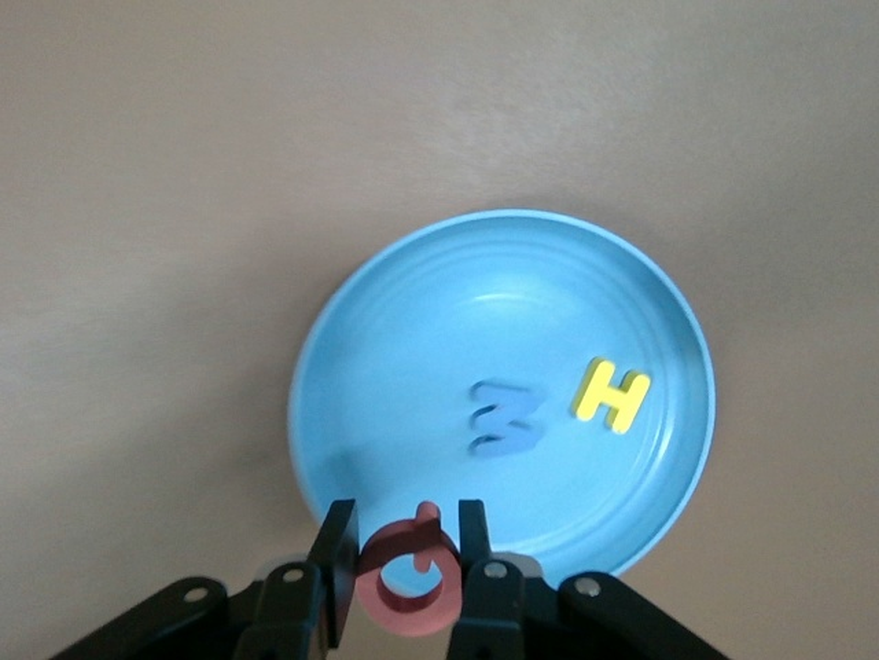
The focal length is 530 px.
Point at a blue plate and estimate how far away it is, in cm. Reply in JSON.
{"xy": [453, 381], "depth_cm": 25.9}
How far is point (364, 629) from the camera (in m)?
0.295
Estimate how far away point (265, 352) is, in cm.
26.0
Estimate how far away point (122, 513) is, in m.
0.275
